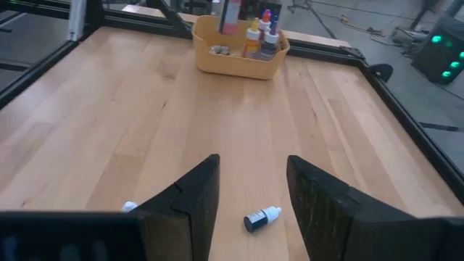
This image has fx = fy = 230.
Query: Could the fingertips reach the white cap at x=271, y=211 by traveling at most 0.3 m in a straight line? (Y/N)
Result: Y.
Query: To get the tan tray at x=237, y=66 over to the white cap at x=271, y=211, would it have to move closer to the camera or farther from the camera?
Result: Closer.
Query: Image-space vertical direction needed to move the white cap at x=271, y=211 onto the tan tray at x=237, y=66: up or down?
Result: Up.
